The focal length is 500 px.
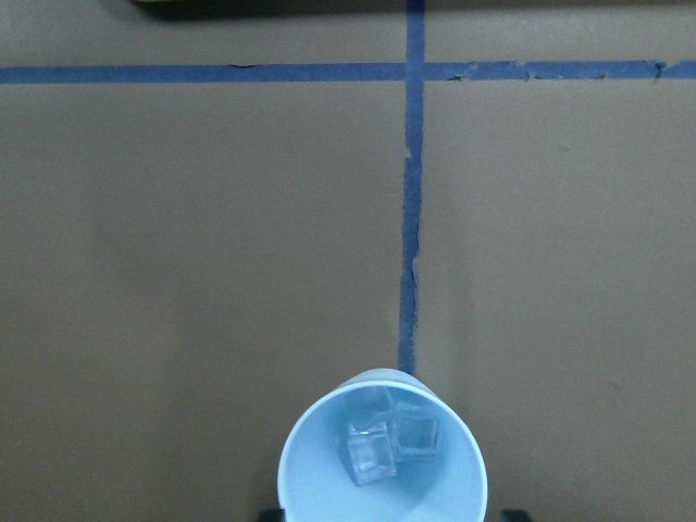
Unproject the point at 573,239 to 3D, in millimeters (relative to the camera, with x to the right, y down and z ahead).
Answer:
(117, -10, 262)

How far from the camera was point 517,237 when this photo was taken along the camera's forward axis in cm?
26.4

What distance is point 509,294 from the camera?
264mm

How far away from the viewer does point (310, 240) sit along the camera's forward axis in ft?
0.897

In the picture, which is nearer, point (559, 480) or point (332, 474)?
point (332, 474)

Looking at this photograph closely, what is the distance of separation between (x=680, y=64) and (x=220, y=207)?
25.4 cm

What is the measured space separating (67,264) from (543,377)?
0.268m

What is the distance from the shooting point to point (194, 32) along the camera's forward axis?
0.282m

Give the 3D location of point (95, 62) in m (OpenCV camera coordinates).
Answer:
(-0.145, -0.113, 0.287)

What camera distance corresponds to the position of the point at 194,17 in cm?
28.3

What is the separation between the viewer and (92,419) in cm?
28.1

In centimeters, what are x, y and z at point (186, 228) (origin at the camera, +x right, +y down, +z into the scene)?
(-9.0, -1.7, 28.0)

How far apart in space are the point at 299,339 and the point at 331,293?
31mm

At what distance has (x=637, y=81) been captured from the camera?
0.261 metres

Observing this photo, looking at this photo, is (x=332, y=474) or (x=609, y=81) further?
(x=609, y=81)

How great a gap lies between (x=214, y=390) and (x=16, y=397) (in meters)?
0.116

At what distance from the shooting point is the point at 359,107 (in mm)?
273

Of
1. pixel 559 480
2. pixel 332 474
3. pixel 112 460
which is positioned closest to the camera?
pixel 332 474

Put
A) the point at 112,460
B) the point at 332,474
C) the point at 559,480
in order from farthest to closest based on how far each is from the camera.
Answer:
the point at 112,460 → the point at 559,480 → the point at 332,474

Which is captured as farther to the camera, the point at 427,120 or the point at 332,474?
the point at 427,120

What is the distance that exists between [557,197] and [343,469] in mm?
177

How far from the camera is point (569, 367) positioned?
0.853 ft

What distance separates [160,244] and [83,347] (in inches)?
2.88
